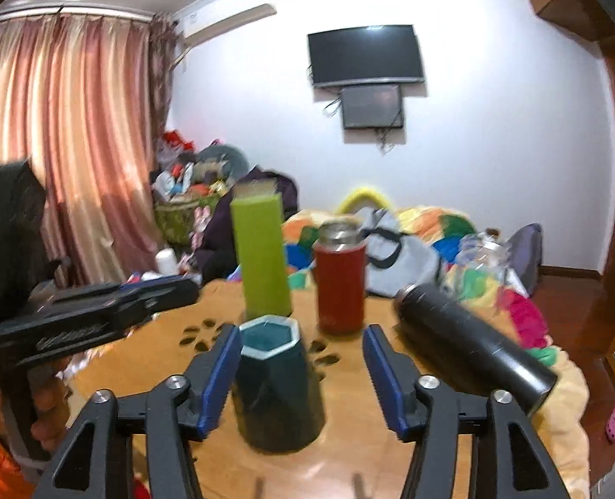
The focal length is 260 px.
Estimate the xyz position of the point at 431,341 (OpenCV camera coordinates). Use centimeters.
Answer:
(12.4, 8.9, 23.0)

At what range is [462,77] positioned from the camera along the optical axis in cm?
125.4

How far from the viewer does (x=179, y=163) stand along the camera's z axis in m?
1.957

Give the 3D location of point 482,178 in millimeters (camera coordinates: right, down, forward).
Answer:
(1176, -497, 1457)

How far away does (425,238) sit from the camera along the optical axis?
87.0cm

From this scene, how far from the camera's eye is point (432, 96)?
1.387 m

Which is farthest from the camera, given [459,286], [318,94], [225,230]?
[318,94]

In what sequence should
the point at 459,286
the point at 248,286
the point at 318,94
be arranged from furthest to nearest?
the point at 318,94, the point at 248,286, the point at 459,286

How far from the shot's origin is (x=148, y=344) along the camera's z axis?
0.970 feet

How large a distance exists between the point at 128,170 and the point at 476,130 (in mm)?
2464

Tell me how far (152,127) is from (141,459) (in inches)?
96.85

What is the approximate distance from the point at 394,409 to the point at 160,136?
2496mm

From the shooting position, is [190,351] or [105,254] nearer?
[190,351]

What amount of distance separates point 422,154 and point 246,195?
161.5 centimetres

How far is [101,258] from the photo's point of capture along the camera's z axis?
4.636 feet

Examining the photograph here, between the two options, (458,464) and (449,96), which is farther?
(449,96)

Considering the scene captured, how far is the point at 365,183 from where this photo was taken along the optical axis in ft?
5.827

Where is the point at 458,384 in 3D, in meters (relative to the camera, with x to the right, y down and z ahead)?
(0.144, 0.124, 0.196)

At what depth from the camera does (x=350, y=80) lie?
1476 mm

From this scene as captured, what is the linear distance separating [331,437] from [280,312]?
0.194 meters

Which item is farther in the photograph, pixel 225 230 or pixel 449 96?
pixel 449 96

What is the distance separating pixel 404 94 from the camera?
145.0 centimetres

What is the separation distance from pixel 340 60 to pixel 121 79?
1682 mm
